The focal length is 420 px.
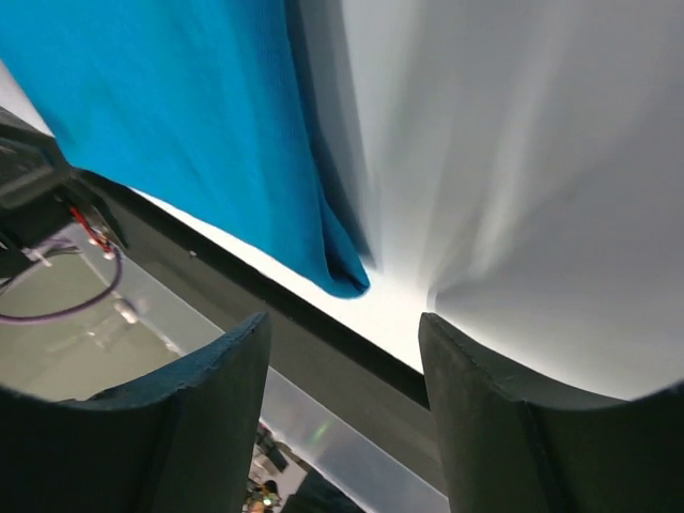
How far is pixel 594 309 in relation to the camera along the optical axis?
0.121 meters

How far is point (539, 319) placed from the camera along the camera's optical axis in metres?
0.138

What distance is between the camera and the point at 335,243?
6.43 inches

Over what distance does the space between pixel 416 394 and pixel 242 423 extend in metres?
0.144

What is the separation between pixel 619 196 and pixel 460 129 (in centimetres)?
4.1

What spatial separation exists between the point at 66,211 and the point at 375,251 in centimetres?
39.8

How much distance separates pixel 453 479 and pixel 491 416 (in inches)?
1.50

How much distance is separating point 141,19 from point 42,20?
8.9cm

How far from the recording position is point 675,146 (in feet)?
0.266

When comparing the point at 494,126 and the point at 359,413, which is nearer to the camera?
the point at 494,126

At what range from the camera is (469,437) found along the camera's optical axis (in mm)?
95

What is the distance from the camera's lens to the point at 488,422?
0.081m

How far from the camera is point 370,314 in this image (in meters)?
0.209

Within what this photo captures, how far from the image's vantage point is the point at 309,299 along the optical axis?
0.790 ft

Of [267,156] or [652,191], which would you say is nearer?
[652,191]

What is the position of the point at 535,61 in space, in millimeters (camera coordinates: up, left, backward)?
(45, -42, -87)

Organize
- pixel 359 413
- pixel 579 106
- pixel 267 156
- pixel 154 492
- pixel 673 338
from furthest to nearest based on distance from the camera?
1. pixel 359 413
2. pixel 267 156
3. pixel 673 338
4. pixel 579 106
5. pixel 154 492

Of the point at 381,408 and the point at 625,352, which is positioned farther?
the point at 381,408

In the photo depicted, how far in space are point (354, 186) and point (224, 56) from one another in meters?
0.058

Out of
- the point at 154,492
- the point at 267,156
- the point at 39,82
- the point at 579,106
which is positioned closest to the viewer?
the point at 154,492

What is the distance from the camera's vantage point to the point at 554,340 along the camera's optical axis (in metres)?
0.140

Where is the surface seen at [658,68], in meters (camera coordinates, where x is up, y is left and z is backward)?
(0.038, -0.059, -0.075)

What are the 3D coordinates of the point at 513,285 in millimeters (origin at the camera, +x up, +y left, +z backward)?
(-4, -57, -135)
